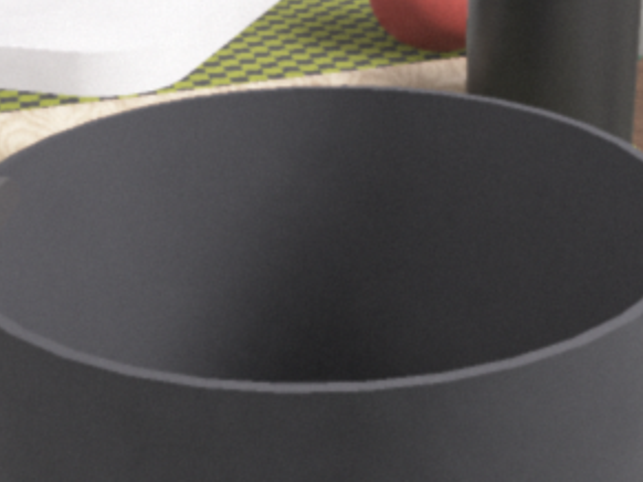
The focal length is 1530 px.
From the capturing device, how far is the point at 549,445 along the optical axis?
294 millimetres

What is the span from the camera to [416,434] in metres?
0.280

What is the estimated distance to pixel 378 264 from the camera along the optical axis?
44.5cm

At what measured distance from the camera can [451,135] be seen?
42.2cm

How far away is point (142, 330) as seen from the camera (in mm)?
434

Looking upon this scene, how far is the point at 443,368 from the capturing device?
1.481 feet

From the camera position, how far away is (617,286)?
0.392 metres

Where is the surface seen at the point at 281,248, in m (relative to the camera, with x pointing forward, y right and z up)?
(0.443, -0.011, -0.002)

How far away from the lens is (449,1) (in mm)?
726

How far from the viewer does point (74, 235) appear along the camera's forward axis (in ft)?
1.334
